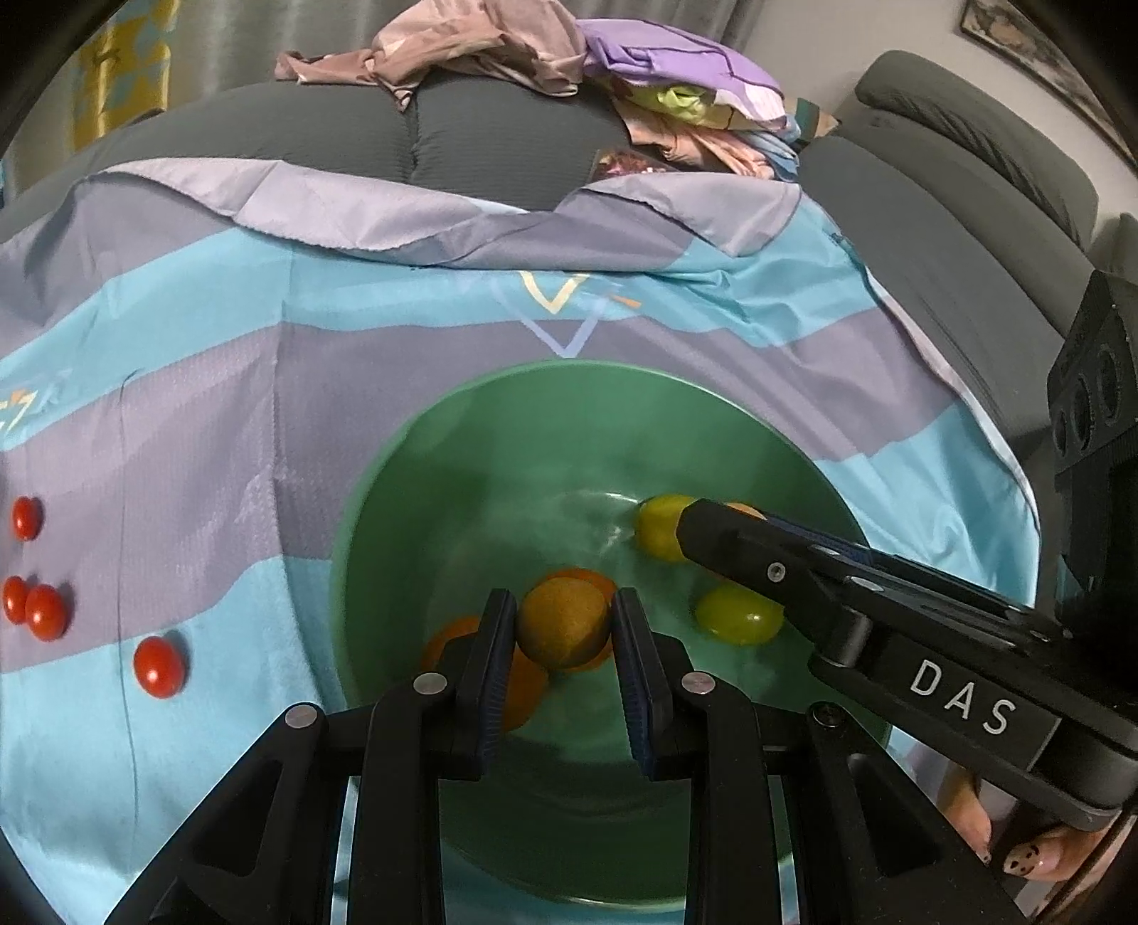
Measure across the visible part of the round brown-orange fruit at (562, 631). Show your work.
True span ≈ 2.7 cm
Endpoints: (558, 672), (569, 575)
Span in the image = √((569 − 558)² + (672 − 575)²) = 98 px
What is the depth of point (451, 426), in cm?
16.0
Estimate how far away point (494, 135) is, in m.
0.377
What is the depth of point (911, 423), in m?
0.396
